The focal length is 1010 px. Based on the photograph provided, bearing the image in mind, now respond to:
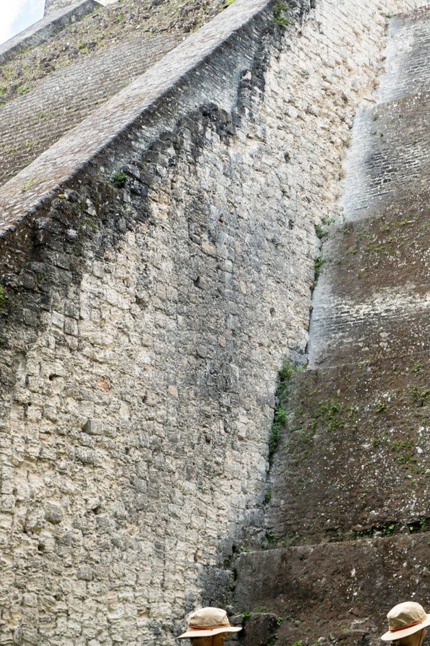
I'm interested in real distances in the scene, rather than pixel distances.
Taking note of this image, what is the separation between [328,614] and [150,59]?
7.20 metres

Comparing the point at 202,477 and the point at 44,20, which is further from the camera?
the point at 44,20

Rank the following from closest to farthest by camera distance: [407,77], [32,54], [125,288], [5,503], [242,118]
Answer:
[5,503]
[125,288]
[242,118]
[407,77]
[32,54]

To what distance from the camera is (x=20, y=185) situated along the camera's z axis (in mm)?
7938

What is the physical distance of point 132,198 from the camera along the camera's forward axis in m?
8.09

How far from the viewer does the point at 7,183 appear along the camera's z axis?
27.6ft

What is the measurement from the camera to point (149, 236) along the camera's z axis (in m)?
8.18

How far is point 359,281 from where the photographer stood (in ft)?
31.7

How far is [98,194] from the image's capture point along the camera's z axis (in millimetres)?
7768

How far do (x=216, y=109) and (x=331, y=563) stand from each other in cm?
414

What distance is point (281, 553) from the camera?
812 centimetres

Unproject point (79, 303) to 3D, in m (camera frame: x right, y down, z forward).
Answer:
(-0.97, -0.15, 7.43)

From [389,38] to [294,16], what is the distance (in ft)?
6.83

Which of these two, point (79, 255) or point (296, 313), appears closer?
point (79, 255)

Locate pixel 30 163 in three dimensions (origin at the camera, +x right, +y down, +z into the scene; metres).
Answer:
(-1.74, -1.51, 9.64)

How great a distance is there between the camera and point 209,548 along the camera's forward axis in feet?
26.7

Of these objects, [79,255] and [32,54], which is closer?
[79,255]

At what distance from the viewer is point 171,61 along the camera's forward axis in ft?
32.5

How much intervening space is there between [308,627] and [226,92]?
4.82m

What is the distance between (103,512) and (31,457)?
77 cm

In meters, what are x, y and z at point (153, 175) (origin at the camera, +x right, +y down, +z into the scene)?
(-0.51, -1.22, 8.34)

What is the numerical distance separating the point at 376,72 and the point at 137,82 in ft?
12.0

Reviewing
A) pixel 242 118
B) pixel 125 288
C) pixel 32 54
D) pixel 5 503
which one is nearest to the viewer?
pixel 5 503
